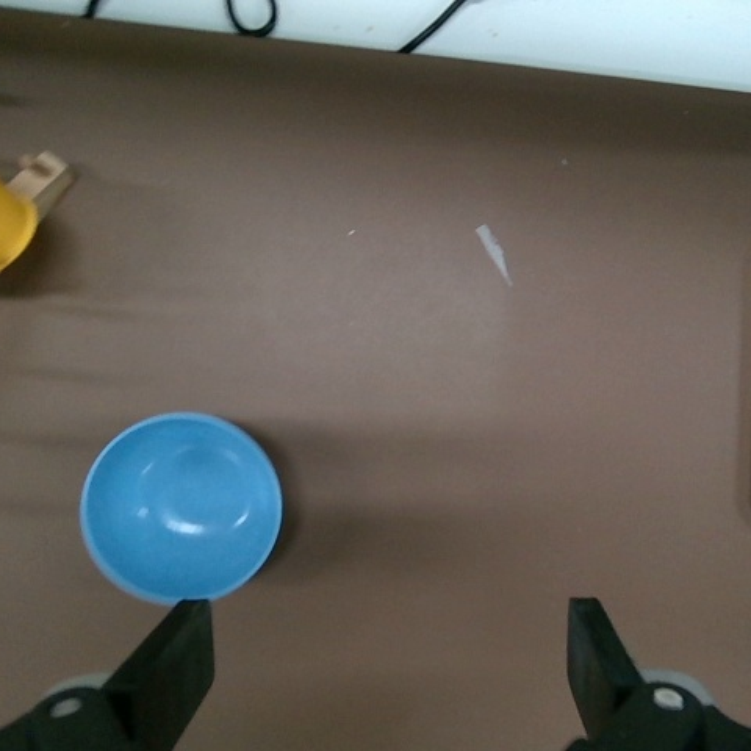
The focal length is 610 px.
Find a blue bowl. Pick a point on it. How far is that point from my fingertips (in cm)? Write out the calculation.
Where the fingertips would meet: pixel (392, 611), depth: about 16.4 cm
Blue bowl: pixel (180, 499), depth: about 45.6 cm
Forward = object depth - fingertip depth = 45.6 - 16.4 = 29.2 cm
Right of the fingertips: about -17.8 cm
Down from the fingertips: about 2.6 cm
Distance = sqrt(forward^2 + right^2 + down^2) = sqrt(29.2^2 + (-17.8)^2 + 2.6^2) = 34.3 cm
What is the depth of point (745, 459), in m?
0.526
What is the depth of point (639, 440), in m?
0.513
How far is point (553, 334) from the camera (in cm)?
50.2
